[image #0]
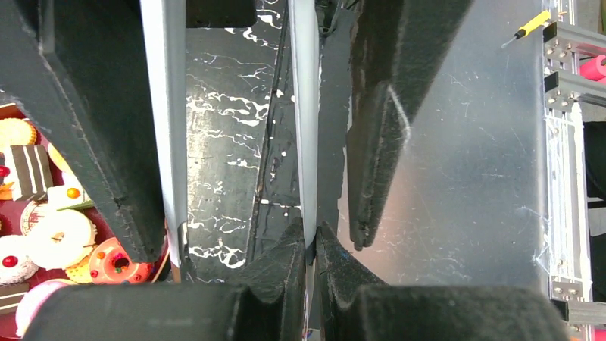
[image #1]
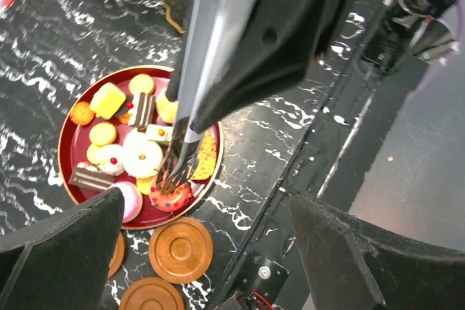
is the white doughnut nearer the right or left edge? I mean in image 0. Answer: Left
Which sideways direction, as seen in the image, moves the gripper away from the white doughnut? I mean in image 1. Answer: Right
